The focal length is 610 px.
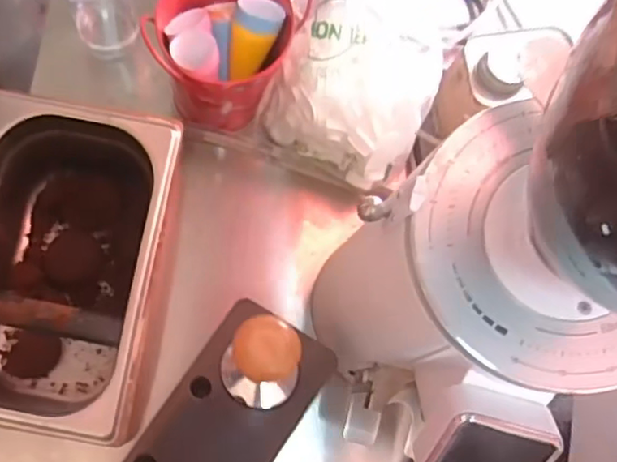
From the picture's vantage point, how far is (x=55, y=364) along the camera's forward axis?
1.703 ft

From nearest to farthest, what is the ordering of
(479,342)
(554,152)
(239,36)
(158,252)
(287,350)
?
1. (554,152)
2. (479,342)
3. (287,350)
4. (158,252)
5. (239,36)

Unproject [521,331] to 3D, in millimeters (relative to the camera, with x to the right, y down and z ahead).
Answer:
(110, 56, 347)

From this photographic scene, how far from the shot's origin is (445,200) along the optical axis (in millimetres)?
360

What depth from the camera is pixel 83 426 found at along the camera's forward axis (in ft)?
1.381

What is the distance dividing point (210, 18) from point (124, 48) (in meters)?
0.119

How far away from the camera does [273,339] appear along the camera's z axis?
1.261 feet

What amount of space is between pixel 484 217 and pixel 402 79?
234 millimetres

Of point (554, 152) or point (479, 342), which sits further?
point (479, 342)

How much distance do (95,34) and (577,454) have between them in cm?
59.0

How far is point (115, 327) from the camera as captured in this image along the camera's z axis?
1.479 feet

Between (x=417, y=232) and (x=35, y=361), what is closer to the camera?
(x=417, y=232)

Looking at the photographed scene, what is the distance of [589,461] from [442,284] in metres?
0.279

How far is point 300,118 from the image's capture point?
1.858 feet

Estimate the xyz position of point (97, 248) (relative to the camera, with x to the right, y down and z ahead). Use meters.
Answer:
(-0.199, 0.015, 0.552)

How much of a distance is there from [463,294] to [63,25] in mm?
502

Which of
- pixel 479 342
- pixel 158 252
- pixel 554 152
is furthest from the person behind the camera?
pixel 158 252

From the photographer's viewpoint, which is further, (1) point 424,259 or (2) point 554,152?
(1) point 424,259

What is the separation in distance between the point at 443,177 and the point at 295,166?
0.256 meters

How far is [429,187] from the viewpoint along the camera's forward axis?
35.8cm

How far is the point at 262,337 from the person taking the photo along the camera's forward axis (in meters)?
0.385

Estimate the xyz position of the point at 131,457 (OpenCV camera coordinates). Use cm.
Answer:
(-12.8, 16.5, 41.1)

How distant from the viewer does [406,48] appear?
1.805 ft
